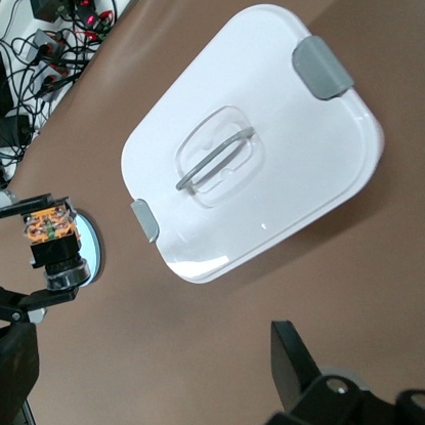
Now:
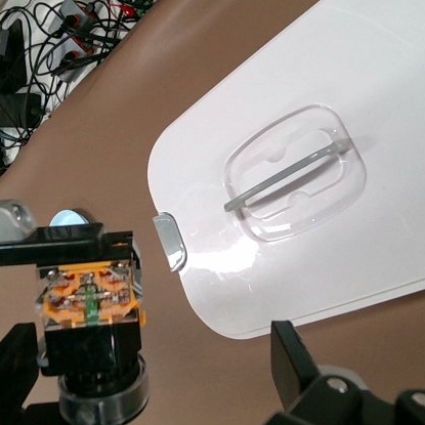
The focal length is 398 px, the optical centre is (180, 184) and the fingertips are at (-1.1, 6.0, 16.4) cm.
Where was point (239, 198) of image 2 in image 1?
[184, 178]
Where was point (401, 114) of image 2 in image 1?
[280, 106]
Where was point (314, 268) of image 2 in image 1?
[243, 221]
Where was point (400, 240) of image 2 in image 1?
[292, 191]
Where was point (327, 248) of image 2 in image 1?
[249, 205]
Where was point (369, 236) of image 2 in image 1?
[273, 192]
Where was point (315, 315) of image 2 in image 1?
[249, 255]
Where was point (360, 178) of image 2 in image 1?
[262, 154]
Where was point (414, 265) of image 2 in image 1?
[302, 207]
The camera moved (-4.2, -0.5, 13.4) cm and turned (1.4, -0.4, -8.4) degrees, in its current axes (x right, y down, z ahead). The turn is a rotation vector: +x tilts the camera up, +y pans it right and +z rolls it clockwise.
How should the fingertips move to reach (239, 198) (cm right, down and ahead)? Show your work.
Same point in image 1: (184, 178)
Lens distortion: small
With the camera's turn undone = (184, 178) rotated by (-1.4, 0.4, 8.4) degrees = (187, 189)
Shift in x = 187 - 239 = -52 px
Pixels from centre = 187 - 180 = 7 px
Depth = (focal length × move right - pixels from centre × move ahead) / shift = (398 × (-4.2) - 7 × 13.4) / (-52) = (-1671.6 - 93.8) / (-52) = -1765.4 / (-52) = 34.0 cm
Right of the camera = (x - centre x) × depth / focal length = (239 - 180) × 34.0 / 398 = 5.0 cm
Down from the camera = (y - centre y) × depth / focal length = (198 - 184) × 34.0 / 398 = 1.2 cm
From the fingertips = (right, down, depth) - fingertips = (5.0, 1.2, 34.0) - (-1.1, 6.0, 16.4) = (6.1, -4.8, 17.6) cm
Between the fingers? no
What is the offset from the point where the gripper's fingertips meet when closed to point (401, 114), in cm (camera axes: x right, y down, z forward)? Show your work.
Same point in image 1: (280, 106)
Lens distortion: small
With the camera's turn undone = (280, 106) rotated by (-1.4, 0.4, 8.4) degrees = (292, 131)
Shift in x = 292 - 401 = -109 px
Pixels from centre = 292 - 180 = 112 px
Depth = (focal length × move right - pixels from centre × move ahead) / shift = (398 × (-4.2) - 112 × 13.4) / (-109) = (-1671.6 - 1500.8) / (-109) = -3172.4 / (-109) = 29.1 cm
Right of the camera ≈ 16.4 cm
Down from the camera ≈ -5.2 cm
From the fingertips = (right, down, depth) - fingertips = (16.4, -5.2, 29.1) - (-1.1, 6.0, 16.4) = (17.5, -11.2, 12.7) cm
Between the fingers? no
